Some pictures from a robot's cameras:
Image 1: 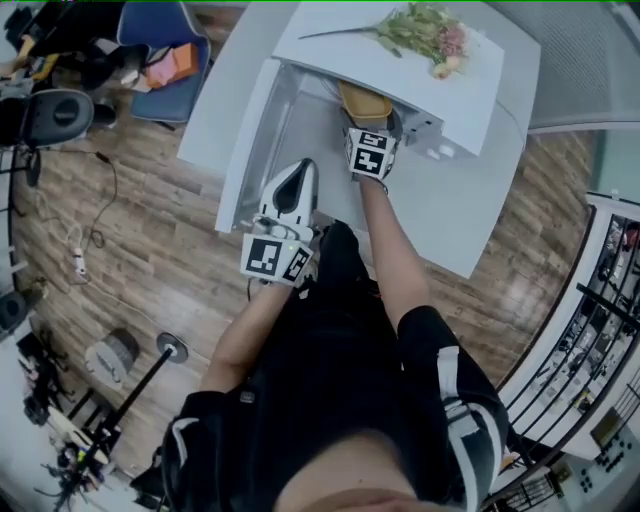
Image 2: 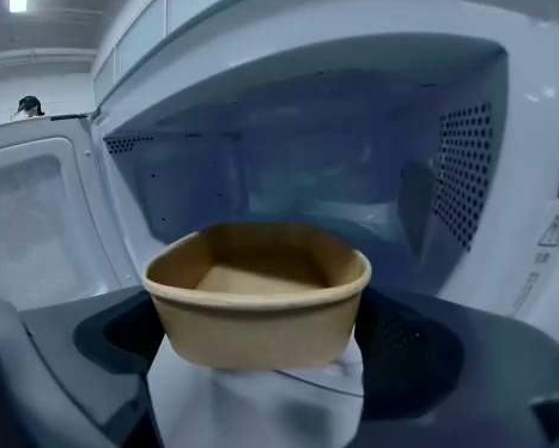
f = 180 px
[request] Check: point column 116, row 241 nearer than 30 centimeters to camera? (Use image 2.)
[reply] Yes
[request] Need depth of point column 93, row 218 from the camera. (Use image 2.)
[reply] 14.9 centimeters
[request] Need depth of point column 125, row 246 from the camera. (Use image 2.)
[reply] 19.1 centimeters
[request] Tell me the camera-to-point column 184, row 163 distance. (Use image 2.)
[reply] 26.6 centimeters
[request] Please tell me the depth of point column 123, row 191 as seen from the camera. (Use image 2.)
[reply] 17.0 centimeters
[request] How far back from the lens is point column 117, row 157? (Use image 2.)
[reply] 15.0 centimeters
